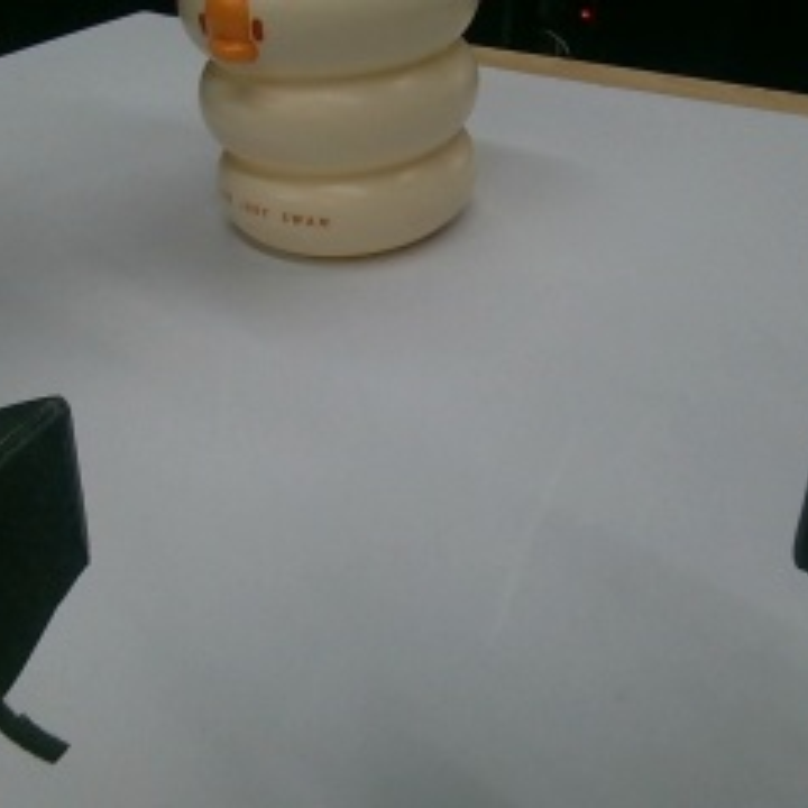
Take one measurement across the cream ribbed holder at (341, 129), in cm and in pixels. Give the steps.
True span ≈ 8.8 cm
Edge pixels: (210, 129), (462, 129)
Apparent span = 462 − 210 = 252 px
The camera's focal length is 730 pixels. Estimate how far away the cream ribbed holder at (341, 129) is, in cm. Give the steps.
Depth = focal length × true span / apparent span = 730 × 8.8 / 252 = 25.5 cm
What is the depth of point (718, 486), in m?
0.18
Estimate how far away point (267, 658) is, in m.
0.15
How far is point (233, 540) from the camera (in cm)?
17.8
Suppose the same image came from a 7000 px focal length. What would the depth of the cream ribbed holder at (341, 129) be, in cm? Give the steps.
Depth = focal length × true span / apparent span = 7000 × 8.8 / 252 = 244.4 cm
